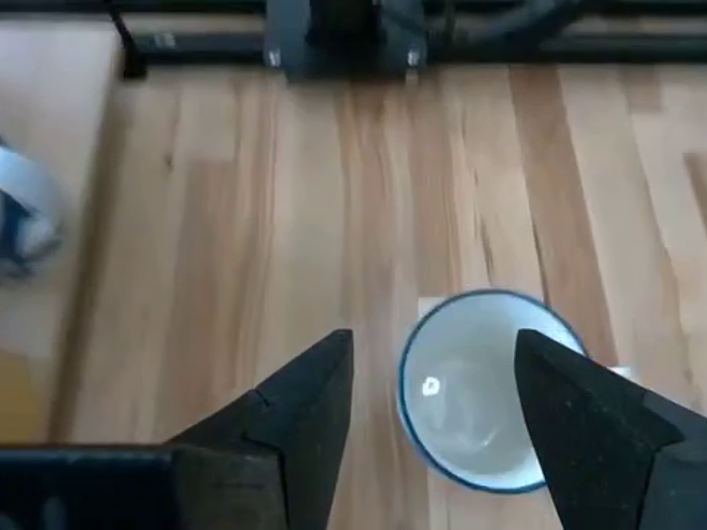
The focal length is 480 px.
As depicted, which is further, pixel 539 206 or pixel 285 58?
pixel 285 58

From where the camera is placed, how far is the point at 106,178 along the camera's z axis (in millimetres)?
358

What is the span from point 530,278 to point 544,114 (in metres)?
0.141

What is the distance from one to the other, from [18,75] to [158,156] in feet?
0.316

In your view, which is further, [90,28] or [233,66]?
[233,66]

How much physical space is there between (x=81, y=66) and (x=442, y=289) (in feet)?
0.941

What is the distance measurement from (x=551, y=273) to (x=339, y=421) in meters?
0.270

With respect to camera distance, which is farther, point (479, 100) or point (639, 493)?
point (479, 100)

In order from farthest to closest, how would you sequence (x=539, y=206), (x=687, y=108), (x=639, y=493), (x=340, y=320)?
(x=687, y=108)
(x=539, y=206)
(x=340, y=320)
(x=639, y=493)

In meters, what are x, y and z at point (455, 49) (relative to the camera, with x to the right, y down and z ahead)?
(0.082, -0.173, 0.376)

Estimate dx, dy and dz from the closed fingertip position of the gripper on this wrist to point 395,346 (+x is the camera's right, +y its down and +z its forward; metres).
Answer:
(0.007, 0.032, 0.197)

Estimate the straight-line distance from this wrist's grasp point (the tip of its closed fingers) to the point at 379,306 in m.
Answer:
0.207

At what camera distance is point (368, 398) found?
29.4 centimetres

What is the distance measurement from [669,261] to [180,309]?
0.336 m

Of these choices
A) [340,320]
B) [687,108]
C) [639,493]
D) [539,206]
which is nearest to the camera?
[639,493]

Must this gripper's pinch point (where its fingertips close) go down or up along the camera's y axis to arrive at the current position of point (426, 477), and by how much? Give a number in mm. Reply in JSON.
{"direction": "down", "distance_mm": 105}

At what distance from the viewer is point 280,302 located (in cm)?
31.9

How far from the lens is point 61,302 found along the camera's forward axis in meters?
0.280

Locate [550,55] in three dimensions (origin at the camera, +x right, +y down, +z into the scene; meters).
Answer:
(0.161, -0.172, 0.376)

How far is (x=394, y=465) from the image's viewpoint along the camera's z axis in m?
0.279

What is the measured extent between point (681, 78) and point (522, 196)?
0.187 m

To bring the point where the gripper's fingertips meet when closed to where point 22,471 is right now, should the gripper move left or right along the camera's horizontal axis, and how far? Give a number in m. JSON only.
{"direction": "left", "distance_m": 0.044}

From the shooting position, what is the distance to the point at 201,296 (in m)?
0.323

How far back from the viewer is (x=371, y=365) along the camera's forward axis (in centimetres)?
30.1

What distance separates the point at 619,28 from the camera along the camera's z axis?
1.219ft

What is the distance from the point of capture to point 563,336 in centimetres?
19.9

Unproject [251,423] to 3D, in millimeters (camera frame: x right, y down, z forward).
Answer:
(-14, 21, 65)
